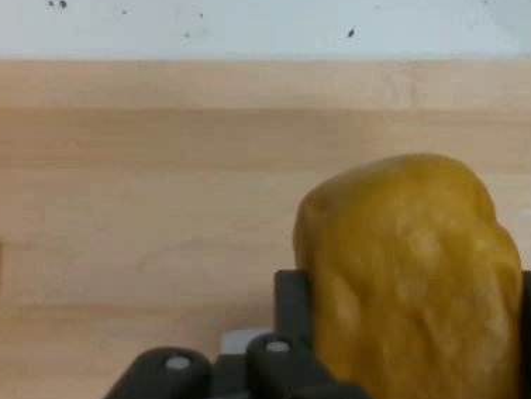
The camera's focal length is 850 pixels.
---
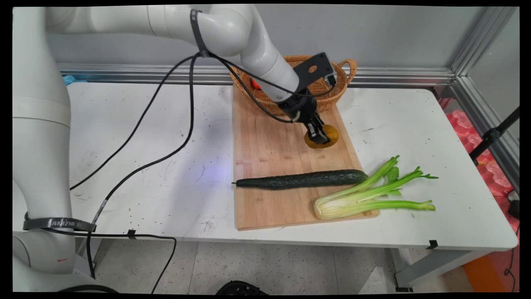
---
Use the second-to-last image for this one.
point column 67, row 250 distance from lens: 11.7 in
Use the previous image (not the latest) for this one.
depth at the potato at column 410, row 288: 6.5 in
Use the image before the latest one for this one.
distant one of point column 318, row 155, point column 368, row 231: point column 318, row 155
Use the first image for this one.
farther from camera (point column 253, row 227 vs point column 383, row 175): point column 253, row 227
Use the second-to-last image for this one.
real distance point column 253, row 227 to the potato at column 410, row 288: 5.2 in
